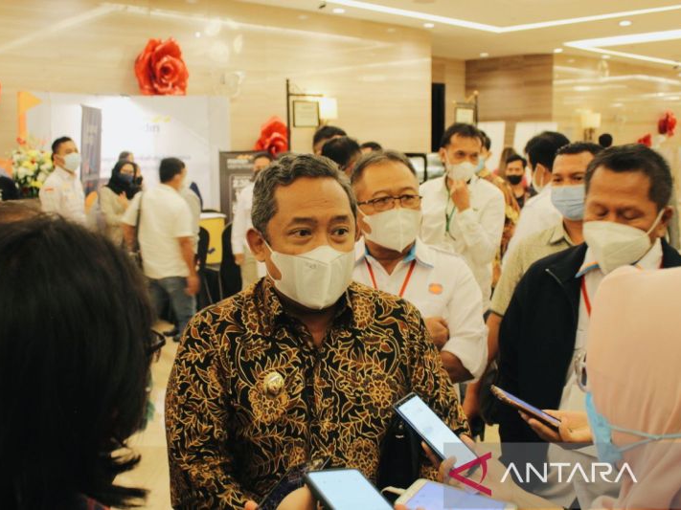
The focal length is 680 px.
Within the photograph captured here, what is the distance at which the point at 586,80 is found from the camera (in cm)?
1798

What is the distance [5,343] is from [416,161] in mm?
9576

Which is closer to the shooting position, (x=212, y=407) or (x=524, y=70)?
(x=212, y=407)

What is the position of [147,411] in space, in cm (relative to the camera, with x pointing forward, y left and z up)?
(121, 34, -28)

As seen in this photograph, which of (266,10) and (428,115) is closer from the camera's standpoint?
(266,10)

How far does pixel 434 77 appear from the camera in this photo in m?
16.8

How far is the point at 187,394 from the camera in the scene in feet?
5.27

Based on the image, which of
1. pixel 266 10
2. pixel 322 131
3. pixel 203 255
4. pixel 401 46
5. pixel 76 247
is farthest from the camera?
pixel 401 46

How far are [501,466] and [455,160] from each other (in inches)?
119

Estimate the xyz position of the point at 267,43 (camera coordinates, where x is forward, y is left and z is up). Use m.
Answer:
(10.79, 1.16, 3.36)

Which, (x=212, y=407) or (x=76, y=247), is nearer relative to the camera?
(x=76, y=247)

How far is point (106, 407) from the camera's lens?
3.30 feet

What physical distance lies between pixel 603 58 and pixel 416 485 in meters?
19.0

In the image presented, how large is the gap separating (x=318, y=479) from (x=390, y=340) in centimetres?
49

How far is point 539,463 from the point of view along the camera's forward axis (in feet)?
6.05

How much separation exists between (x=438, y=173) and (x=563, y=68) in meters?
7.40

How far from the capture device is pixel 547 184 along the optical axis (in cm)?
453

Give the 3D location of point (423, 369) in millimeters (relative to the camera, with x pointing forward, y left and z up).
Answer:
(1772, -216, -298)

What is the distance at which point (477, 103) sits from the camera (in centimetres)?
1734

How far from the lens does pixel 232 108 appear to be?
10460 mm

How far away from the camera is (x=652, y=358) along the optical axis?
1050 millimetres

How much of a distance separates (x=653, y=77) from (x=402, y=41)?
37.9 feet

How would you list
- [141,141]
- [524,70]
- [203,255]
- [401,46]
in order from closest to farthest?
[203,255], [141,141], [401,46], [524,70]
